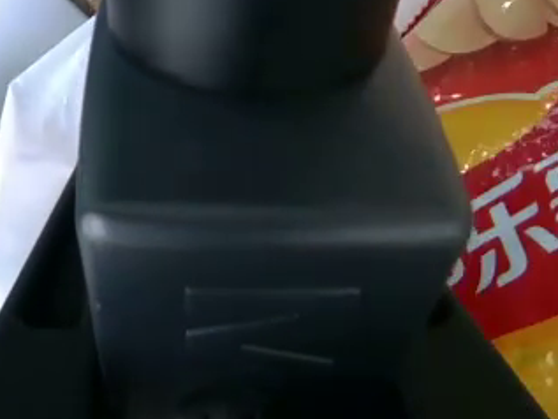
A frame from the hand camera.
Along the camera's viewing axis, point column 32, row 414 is 0.067m out.
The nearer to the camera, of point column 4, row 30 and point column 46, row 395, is point column 46, row 395.
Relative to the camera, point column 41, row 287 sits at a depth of 0.082m.
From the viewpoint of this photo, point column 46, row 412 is 0.068m away.
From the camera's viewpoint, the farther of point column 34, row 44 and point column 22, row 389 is point column 34, row 44.
